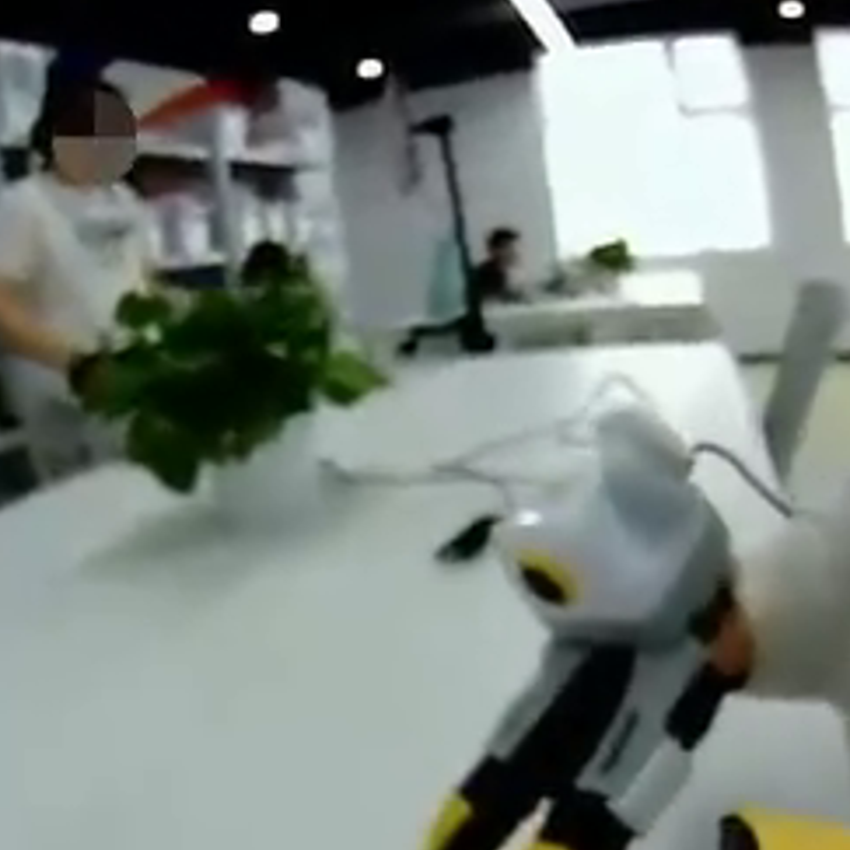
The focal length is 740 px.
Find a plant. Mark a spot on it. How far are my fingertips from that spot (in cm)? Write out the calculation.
Where the fingertips would meet: pixel (350, 833), depth ~ 11.6 cm
Plant: pixel (215, 369), depth ~ 80.8 cm
Ahead = object depth - fingertip depth = 80.8 - 11.6 = 69.2 cm
Right of the fingertips ~ -13.0 cm
Down from the fingertips ~ -18.7 cm
Total distance = sqrt(ahead**2 + right**2 + down**2) = sqrt(69.2**2 + (-13.0)**2 + (-18.7)**2) = 72.9 cm
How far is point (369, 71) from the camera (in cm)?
473.5
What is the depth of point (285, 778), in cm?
43.2
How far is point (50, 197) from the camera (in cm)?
147.2
